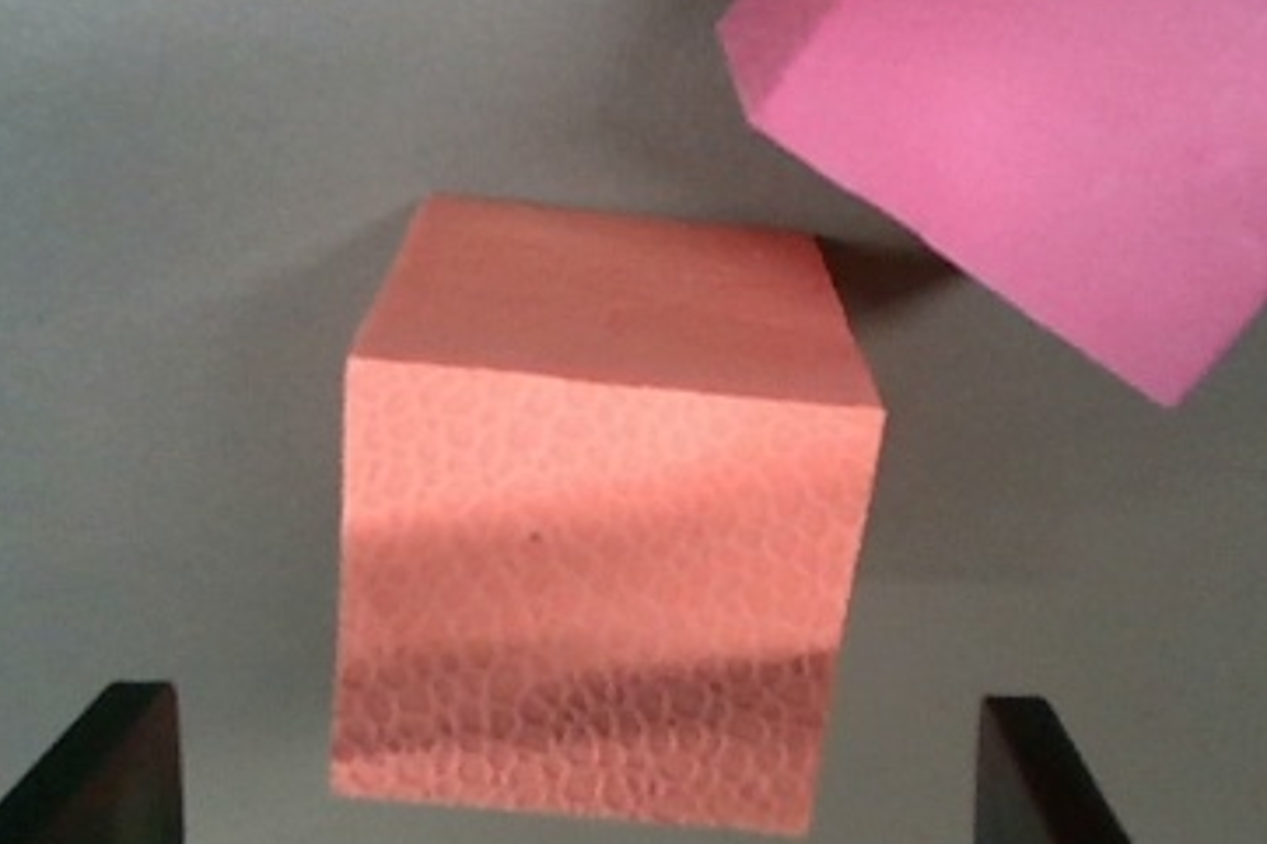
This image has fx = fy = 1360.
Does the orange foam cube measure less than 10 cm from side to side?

Yes

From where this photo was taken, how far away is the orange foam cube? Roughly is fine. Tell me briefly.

15 cm.

